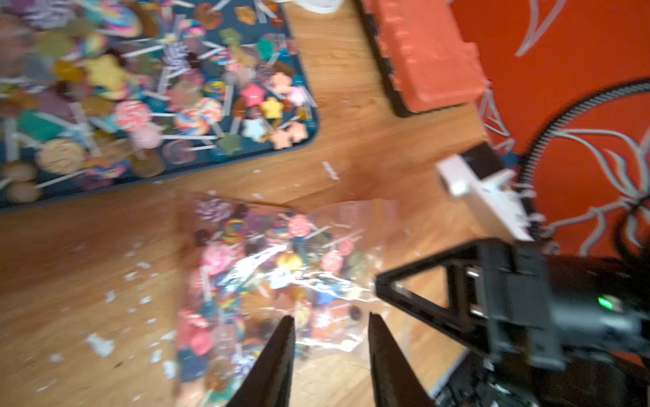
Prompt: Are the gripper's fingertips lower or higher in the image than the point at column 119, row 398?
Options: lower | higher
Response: higher

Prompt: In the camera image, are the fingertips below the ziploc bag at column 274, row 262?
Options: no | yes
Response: yes

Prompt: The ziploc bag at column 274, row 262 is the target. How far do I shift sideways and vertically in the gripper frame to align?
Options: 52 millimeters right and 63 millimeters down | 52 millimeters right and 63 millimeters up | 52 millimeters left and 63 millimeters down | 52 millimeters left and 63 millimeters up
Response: 52 millimeters left and 63 millimeters down

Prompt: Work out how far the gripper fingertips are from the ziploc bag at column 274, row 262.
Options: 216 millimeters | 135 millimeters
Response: 135 millimeters

